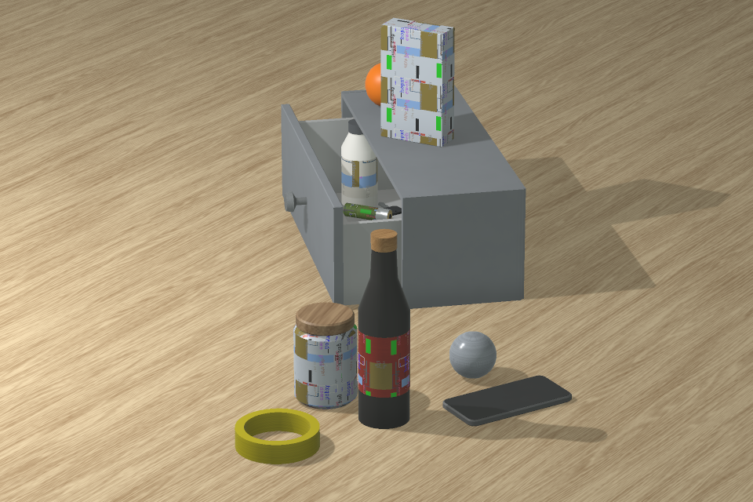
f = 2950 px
Please identify which of the battery @ (366, 212) and point (308, 433) is nearest the camera. Answer: point (308, 433)
Please identify which of point (452, 401) and point (466, 83) is nearest the camera. Answer: point (452, 401)
Please identify which of point (540, 70) and point (331, 261) is nearest the camera. Answer: point (331, 261)
Tell me the distance between the battery @ (366, 212) and the bottle @ (383, 340). Answer: ~0.64 m
How far away does point (463, 263) sit from the point where this was shot? Answer: ~3.73 m
I want to know how far point (463, 263) is from the ball @ (472, 354). Answer: ~0.25 m
Please report the distance between the lens and the ball @ (472, 354). Answer: ~3.51 m
